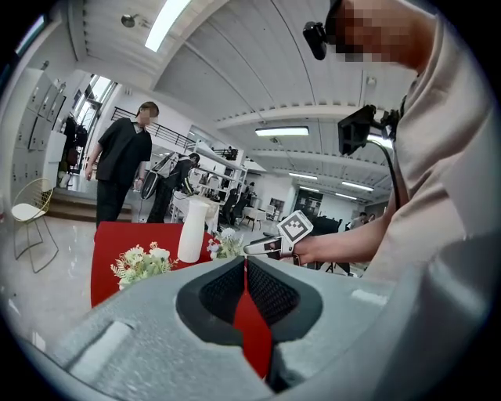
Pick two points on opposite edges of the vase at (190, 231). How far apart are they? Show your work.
True size ~ 8.0 cm
Opposite edges: (182, 229), (203, 234)
Size in pixels = sqrt((203 - 182)**2 + (234 - 229)**2) = 22 px
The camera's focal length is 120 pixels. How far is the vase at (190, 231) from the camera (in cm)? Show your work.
Depth = focal length * true size / size in pixels = 120 * 8.0 / 22 = 43.6 cm
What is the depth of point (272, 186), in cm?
508.8
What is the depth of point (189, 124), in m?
7.098
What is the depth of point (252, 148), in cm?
443.3
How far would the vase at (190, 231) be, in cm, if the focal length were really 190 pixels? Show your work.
Depth = focal length * true size / size in pixels = 190 * 8.0 / 22 = 69.1 cm
